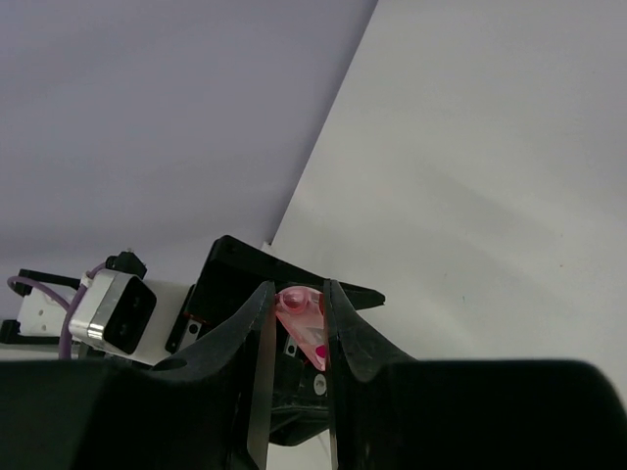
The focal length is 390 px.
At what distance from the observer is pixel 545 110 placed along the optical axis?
1.215 feet

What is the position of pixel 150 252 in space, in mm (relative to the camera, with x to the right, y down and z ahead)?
(-327, 28, 765)

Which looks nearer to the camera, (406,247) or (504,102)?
(504,102)

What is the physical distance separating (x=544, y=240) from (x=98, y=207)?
0.69 metres

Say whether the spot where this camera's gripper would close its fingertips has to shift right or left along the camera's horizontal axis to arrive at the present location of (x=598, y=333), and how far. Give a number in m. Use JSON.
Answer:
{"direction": "right", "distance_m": 0.220}

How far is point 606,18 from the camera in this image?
34.2cm

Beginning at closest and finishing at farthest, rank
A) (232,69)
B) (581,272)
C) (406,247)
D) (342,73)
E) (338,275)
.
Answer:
(581,272), (406,247), (338,275), (232,69), (342,73)

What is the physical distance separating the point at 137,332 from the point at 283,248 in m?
0.52

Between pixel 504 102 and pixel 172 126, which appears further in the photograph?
pixel 172 126

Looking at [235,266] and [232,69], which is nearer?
[235,266]

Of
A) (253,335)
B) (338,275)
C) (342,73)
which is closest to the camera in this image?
(253,335)

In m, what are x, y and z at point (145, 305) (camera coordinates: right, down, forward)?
(-0.113, 0.045, 0.256)

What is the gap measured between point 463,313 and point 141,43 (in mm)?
607

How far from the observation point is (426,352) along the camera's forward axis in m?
0.42

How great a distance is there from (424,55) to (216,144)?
1.277 ft

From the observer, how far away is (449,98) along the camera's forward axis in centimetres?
48.3

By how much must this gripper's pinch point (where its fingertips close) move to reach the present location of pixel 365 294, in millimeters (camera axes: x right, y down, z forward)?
(40, 20, 121)

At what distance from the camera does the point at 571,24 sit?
36.8cm

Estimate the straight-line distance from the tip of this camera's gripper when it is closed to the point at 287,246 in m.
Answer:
0.62

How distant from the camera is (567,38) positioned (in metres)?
0.37

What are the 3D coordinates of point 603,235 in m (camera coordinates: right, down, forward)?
(0.229, -0.002, 0.304)

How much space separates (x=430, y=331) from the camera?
1.392 ft

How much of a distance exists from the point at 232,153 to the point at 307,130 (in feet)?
0.50

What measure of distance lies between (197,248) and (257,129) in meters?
0.27

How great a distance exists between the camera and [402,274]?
48.1 centimetres

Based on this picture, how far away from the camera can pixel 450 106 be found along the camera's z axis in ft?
1.57

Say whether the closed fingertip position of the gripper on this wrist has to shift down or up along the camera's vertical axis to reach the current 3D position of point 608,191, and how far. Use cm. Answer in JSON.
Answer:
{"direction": "up", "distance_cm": 5.7}
